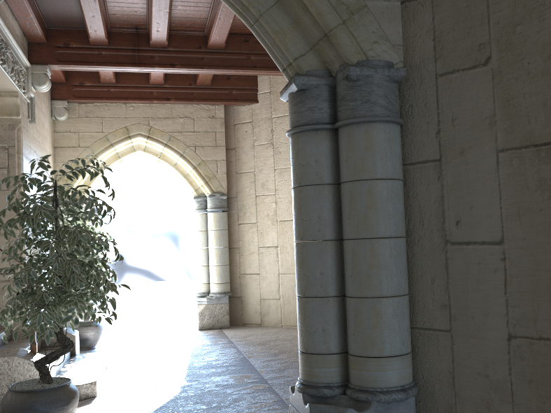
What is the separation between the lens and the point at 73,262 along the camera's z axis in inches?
135

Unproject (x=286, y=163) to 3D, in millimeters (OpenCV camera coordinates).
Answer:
(141, -546, 7957)

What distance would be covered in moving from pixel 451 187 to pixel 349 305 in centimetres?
62

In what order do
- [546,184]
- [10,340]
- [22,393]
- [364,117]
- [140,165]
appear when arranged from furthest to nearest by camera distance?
[140,165] → [10,340] → [22,393] → [364,117] → [546,184]

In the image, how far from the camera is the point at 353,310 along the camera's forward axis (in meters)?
2.45

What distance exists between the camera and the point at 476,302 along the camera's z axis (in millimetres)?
2317

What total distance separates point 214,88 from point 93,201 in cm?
464

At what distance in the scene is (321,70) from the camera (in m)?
2.58

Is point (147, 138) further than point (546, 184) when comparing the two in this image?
Yes

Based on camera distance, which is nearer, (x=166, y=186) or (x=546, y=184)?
(x=546, y=184)

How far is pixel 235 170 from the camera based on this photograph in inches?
331

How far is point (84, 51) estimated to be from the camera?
20.9 ft

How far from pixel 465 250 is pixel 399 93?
728 millimetres

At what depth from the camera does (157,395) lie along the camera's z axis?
177 inches

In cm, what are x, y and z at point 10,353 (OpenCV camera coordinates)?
(-178, 99, 423)

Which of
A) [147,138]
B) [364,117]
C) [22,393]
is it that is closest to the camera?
[364,117]

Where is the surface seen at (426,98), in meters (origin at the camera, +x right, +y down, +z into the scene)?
(0.62, -0.44, 2.51)

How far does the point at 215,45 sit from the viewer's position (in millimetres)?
6522

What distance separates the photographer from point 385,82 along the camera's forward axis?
97.1 inches

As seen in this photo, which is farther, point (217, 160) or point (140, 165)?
point (140, 165)

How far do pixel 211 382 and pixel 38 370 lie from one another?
1578mm

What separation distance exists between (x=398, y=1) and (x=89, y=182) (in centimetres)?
621

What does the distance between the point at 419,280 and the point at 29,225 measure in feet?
6.81
